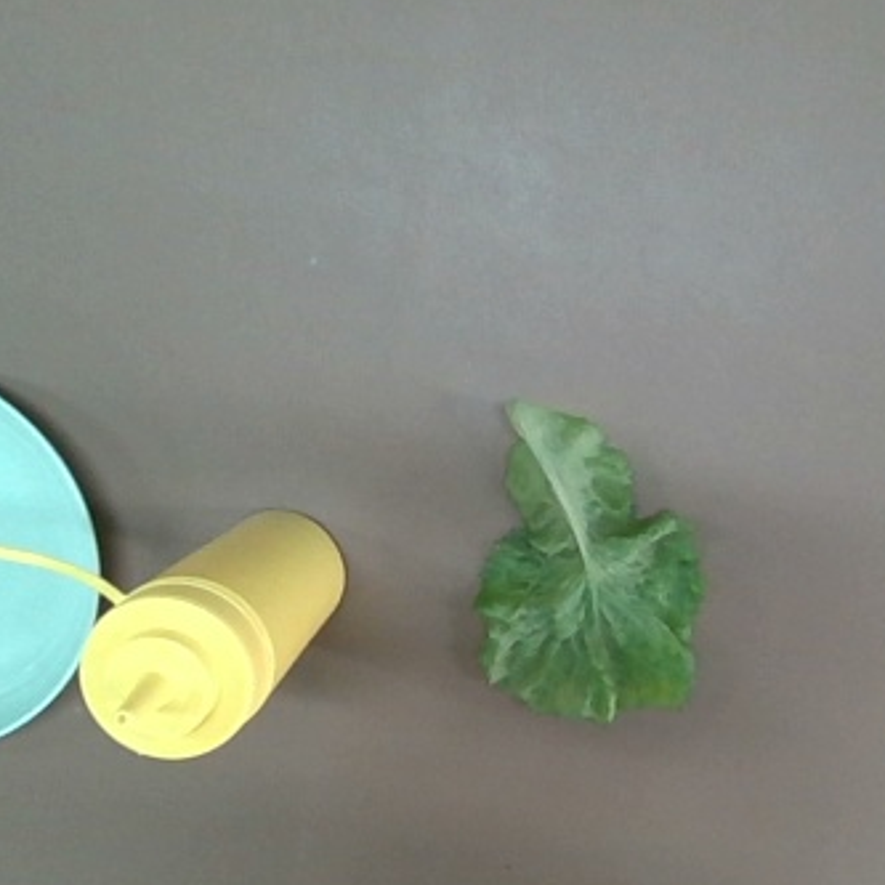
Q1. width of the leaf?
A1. 0.109 m

